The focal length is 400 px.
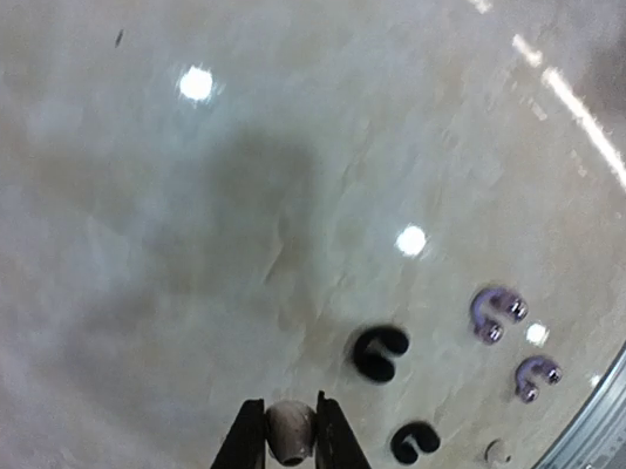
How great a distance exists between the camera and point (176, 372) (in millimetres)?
163

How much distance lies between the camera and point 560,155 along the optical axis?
178mm

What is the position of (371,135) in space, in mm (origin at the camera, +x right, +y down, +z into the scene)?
(23, -39, 155)

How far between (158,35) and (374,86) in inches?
3.40

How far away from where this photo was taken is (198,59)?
0.134 m

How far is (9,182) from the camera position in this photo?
0.422 ft

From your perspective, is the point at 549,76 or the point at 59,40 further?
the point at 549,76

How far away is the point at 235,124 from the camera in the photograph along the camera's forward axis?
0.471 ft

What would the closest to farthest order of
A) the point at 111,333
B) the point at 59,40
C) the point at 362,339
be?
1. the point at 59,40
2. the point at 111,333
3. the point at 362,339

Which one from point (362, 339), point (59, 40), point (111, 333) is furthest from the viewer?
point (362, 339)

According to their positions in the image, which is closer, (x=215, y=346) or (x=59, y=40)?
(x=59, y=40)

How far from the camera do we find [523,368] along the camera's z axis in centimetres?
20.4

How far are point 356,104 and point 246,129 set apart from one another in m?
0.044

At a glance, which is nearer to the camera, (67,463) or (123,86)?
(123,86)

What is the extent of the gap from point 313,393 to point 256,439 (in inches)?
4.32

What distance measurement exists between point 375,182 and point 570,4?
0.501 ft

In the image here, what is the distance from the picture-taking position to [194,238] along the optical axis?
0.495ft

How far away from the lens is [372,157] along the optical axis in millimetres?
158

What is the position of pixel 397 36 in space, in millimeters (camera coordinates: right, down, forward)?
(36, -80, 147)

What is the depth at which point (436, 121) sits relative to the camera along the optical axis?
0.159m

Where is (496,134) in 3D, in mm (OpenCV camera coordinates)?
(85, -45, 167)

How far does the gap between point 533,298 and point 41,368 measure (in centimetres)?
25.2

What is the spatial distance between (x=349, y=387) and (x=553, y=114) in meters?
0.169
